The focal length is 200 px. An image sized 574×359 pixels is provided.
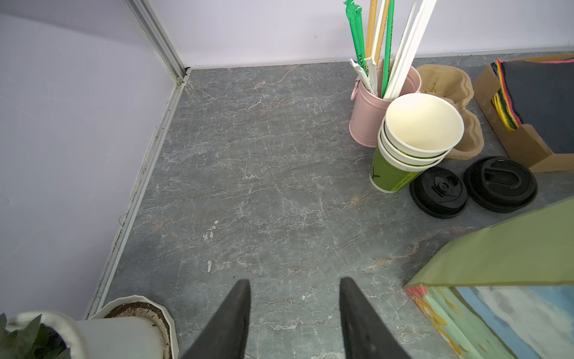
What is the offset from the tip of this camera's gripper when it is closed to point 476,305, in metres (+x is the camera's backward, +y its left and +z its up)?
(-0.074, -0.155, -0.049)

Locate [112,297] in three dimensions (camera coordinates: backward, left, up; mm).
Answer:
(-329, 291, -184)

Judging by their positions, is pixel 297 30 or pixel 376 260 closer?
pixel 376 260

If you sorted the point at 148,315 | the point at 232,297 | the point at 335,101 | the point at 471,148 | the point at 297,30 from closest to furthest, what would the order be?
the point at 232,297 < the point at 148,315 < the point at 471,148 < the point at 335,101 < the point at 297,30

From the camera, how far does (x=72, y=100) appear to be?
35.0 cm

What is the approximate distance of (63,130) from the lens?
337 mm

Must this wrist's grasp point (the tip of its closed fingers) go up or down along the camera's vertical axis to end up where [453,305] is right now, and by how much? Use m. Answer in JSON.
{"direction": "down", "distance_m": 0.067}

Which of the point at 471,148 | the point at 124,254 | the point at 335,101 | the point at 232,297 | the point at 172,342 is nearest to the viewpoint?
the point at 232,297

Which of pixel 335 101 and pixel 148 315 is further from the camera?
pixel 335 101

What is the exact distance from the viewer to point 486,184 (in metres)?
0.325

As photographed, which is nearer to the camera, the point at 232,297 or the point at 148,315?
the point at 232,297

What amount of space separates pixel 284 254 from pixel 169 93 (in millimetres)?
538

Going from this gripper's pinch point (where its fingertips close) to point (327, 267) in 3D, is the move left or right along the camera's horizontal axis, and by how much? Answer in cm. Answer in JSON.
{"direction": "right", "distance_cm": 5.9}

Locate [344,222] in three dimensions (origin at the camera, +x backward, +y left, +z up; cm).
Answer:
(-34.8, -9.3, -7.3)

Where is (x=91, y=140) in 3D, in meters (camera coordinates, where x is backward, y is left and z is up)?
(-0.380, 0.376, 0.064)

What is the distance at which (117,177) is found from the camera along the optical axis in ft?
1.409

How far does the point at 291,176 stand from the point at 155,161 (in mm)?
303

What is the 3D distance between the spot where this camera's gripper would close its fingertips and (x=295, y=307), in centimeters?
24.5

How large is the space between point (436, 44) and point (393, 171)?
17.91 inches

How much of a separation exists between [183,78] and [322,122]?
1.435 feet

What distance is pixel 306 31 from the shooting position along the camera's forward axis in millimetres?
510

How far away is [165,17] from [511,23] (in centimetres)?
83.4

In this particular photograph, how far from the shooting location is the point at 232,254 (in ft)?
1.121

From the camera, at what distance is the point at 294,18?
487 mm

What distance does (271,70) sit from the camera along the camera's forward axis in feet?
1.767

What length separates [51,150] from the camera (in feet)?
1.057

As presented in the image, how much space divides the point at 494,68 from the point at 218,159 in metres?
0.577
